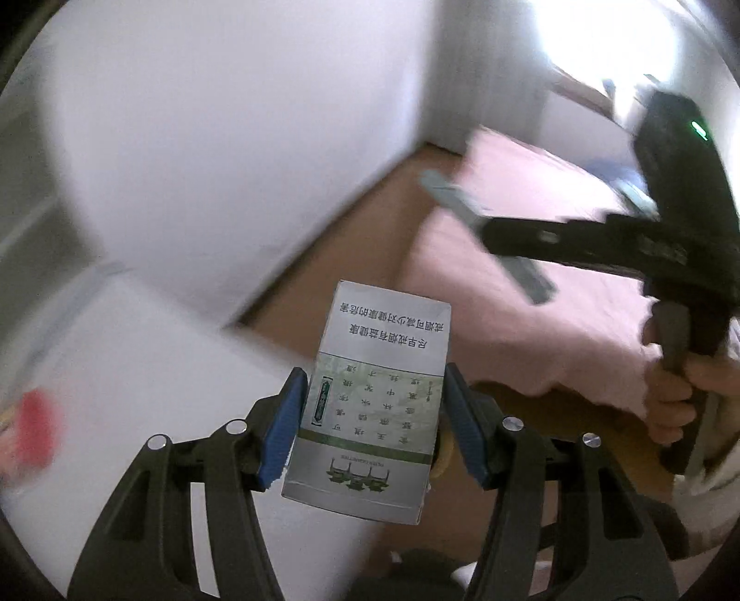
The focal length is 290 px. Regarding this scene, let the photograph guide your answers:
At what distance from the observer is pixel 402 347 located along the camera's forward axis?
0.126 meters

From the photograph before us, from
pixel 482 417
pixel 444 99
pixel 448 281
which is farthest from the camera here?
pixel 444 99

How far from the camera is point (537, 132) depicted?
1.850m

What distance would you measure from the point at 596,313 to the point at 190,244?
1016 mm

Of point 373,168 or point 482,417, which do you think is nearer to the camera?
point 482,417

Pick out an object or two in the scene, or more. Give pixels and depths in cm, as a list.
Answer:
- green-and-white cigarette pack (374, 407): 11.2 cm

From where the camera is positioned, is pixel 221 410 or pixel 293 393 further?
pixel 221 410

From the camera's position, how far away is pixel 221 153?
0.567 meters

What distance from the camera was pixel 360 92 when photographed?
40.19 inches

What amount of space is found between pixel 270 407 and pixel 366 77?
1.413m

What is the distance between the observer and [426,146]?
233.8 cm

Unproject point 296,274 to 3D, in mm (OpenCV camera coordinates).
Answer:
(-302, -125, 1141)

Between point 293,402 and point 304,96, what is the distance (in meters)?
0.992

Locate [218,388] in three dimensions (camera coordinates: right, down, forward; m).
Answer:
(-0.110, 0.061, 0.179)

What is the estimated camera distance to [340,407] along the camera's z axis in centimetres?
11.2

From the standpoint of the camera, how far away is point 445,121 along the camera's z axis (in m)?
2.106

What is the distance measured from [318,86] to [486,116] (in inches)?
75.03

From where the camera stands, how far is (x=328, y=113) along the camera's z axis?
2.952ft
